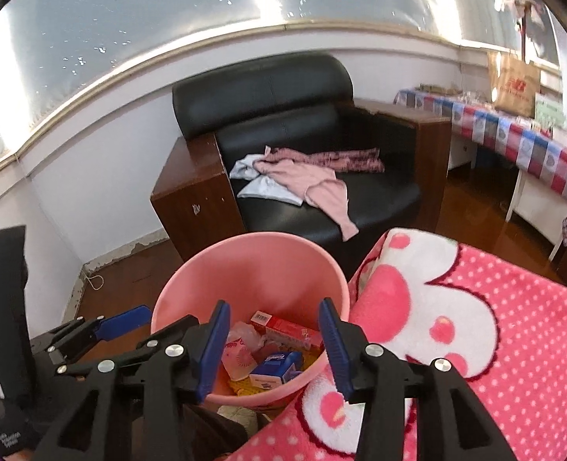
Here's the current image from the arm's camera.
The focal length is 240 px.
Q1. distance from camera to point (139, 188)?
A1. 113.6 centimetres

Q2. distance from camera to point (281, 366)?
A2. 29.7 centimetres

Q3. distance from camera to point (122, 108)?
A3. 87.1 centimetres

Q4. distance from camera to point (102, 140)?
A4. 91.4 centimetres

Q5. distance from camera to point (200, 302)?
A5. 32.0 centimetres

